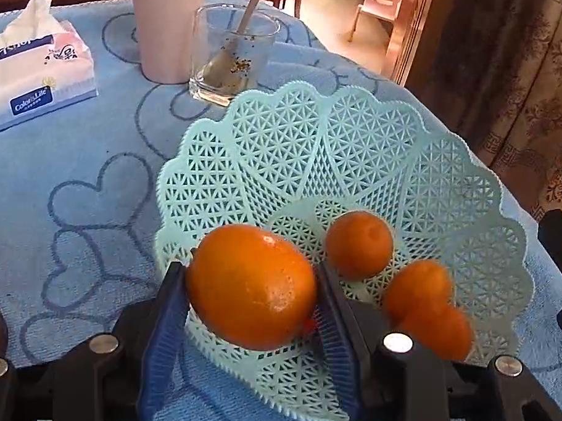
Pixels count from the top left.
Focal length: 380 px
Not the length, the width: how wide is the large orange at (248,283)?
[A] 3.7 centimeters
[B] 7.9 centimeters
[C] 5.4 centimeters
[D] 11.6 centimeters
A
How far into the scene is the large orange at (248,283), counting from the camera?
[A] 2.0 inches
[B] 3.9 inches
B
